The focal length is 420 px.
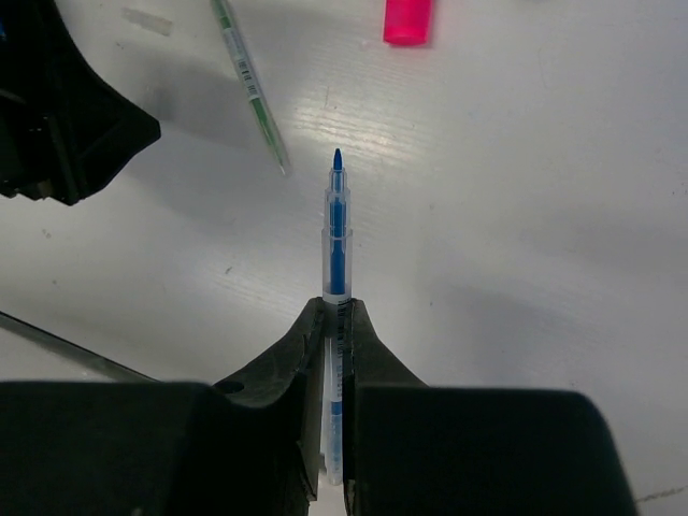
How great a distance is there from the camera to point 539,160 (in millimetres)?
246

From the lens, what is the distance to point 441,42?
248 mm

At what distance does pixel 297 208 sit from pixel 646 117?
21.1cm

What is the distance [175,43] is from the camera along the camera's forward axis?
286 mm

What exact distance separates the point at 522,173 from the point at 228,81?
0.20 m

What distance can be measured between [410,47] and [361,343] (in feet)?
0.70

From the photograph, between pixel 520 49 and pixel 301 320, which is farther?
pixel 520 49

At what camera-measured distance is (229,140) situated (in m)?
0.29

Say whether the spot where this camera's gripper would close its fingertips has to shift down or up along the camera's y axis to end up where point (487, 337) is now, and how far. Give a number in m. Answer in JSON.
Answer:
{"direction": "down", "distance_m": 0.033}

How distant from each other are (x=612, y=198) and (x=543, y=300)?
0.07 m

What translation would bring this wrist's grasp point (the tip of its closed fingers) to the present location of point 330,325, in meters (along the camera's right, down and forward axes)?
(-0.001, 0.002, -0.020)

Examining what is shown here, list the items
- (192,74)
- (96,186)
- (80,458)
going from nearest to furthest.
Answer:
(80,458) → (96,186) → (192,74)

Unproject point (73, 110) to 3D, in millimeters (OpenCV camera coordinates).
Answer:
(-137, -71, 204)

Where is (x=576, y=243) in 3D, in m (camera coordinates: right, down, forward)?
(0.132, -0.007, 0.248)

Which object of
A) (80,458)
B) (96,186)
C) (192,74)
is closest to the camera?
(80,458)

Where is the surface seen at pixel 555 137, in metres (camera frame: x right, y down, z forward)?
(0.117, -0.068, 0.242)

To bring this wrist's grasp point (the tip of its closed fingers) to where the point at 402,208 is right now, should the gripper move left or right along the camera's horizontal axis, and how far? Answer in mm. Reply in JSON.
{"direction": "right", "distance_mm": 37}

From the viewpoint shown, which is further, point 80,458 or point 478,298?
point 478,298

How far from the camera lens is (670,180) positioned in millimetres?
232

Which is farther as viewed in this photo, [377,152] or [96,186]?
[377,152]

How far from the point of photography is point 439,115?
0.836 feet

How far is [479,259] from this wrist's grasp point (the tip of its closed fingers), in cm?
14.2

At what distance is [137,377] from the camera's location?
0.34 metres

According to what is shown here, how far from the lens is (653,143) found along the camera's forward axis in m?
0.23

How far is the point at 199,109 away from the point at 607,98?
0.837 feet

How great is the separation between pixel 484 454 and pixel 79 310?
0.39m

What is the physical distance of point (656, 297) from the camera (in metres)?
0.24
